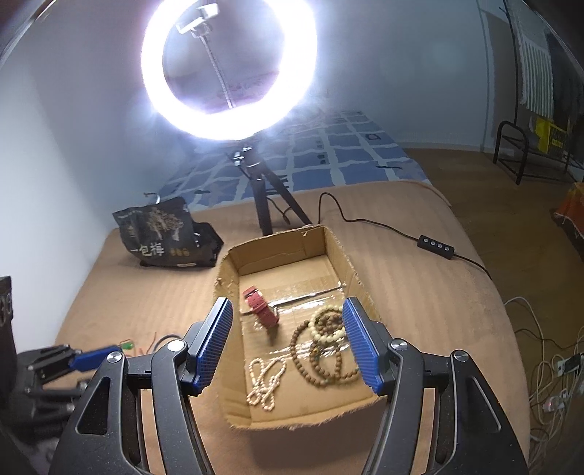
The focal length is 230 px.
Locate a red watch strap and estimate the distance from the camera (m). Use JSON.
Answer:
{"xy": [261, 309], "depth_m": 0.254}

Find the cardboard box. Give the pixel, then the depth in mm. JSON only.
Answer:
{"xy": [226, 289], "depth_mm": 310}

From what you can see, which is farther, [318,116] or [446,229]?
[318,116]

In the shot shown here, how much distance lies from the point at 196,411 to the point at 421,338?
0.303m

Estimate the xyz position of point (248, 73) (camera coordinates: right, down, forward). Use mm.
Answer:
(-48, -204, 214)

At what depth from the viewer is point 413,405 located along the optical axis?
45 mm

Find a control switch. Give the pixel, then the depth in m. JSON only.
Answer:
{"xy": [436, 247], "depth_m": 0.314}

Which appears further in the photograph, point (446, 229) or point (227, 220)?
point (227, 220)

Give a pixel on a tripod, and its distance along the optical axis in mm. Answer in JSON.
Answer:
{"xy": [263, 197], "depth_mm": 334}

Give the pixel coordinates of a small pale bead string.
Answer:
(266,380)

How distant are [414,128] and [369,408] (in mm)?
1714

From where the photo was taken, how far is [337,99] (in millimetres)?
1239

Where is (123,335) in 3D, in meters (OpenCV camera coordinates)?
(-0.309, 0.176, 0.314)

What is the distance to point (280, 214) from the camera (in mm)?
485

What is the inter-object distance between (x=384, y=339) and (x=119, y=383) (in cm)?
10.0

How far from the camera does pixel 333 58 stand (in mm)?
1039

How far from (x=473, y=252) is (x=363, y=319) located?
361mm

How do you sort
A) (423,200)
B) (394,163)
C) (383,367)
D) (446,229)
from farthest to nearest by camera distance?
1. (394,163)
2. (423,200)
3. (446,229)
4. (383,367)

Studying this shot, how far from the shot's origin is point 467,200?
2.860 ft

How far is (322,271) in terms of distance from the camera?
342 mm

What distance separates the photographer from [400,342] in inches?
2.91

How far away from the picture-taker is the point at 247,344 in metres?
0.276

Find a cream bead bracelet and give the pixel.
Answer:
(327, 327)
